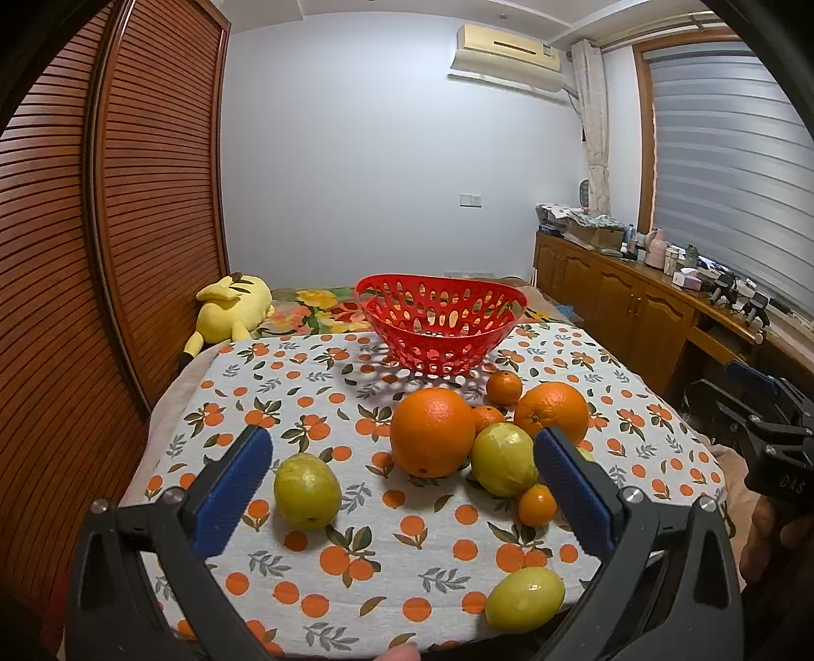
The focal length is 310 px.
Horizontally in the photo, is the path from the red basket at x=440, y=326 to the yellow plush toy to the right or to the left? left
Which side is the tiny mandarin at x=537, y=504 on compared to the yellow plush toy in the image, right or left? right
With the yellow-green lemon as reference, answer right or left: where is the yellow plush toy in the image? left
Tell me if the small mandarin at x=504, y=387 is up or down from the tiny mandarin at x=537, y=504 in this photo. up
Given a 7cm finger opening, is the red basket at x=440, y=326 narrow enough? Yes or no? no
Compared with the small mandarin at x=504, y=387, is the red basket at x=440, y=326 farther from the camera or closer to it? farther
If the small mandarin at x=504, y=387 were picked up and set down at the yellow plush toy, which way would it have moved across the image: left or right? left
